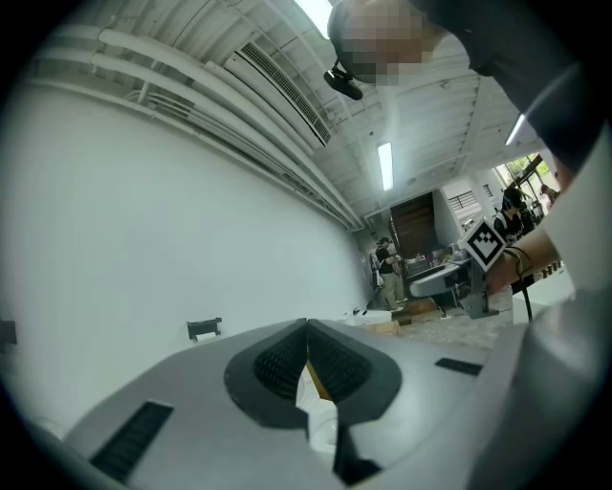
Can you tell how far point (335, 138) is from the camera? Looks like 1733 millimeters.
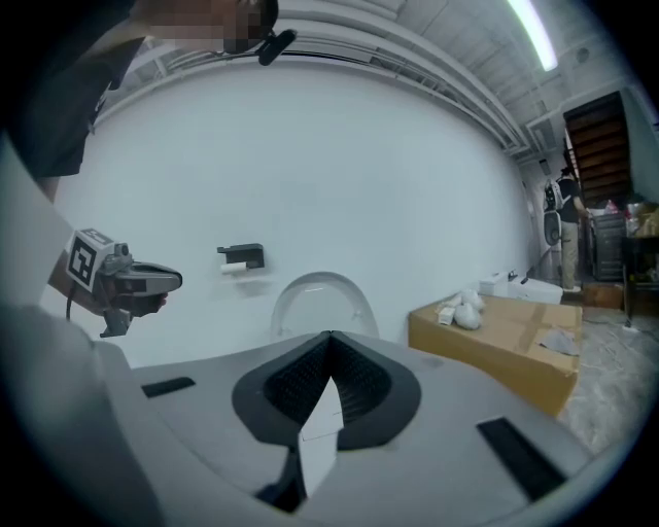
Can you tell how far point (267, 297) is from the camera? Looks like 664 millimeters.
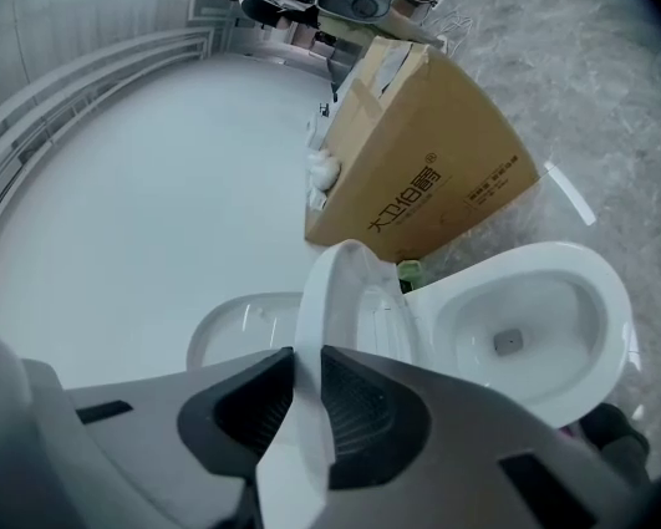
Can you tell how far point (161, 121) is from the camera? Looks like 834 millimeters.
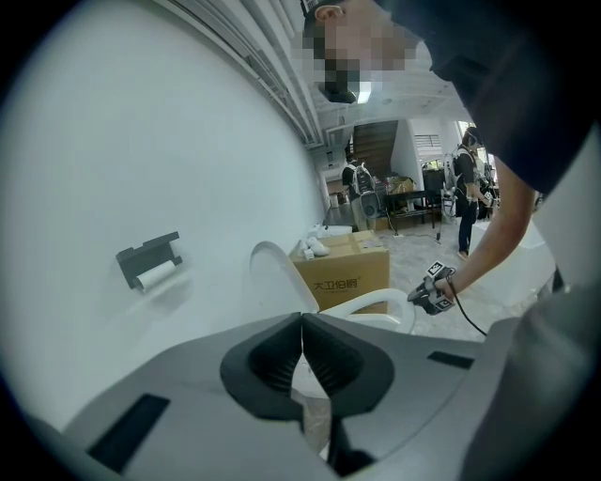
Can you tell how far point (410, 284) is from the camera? Looks like 1318 millimeters.
